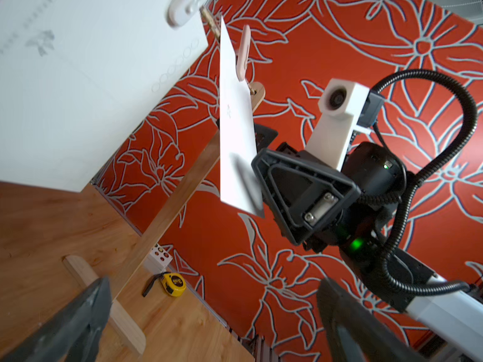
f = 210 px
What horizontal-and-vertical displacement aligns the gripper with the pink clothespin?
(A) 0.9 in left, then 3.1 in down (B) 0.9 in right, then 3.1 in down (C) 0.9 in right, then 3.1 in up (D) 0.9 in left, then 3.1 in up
C
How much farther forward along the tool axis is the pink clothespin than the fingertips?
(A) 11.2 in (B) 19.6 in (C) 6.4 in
C
